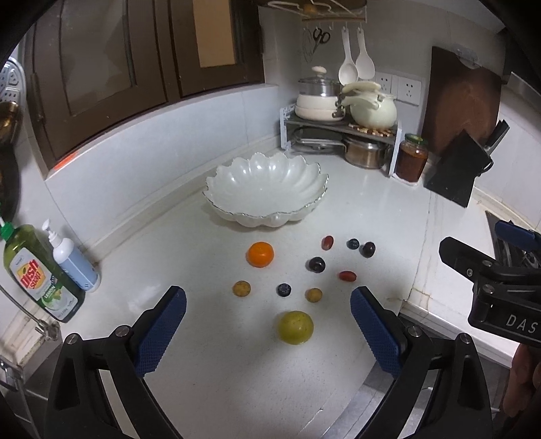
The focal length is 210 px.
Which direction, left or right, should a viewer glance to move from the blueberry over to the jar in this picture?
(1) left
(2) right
(2)
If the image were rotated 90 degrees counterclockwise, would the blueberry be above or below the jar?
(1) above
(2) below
(2)
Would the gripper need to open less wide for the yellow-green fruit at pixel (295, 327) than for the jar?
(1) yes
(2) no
(1)
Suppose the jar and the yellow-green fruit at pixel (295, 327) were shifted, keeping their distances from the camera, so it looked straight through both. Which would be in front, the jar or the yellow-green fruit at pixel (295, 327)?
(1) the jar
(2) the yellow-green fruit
(2)
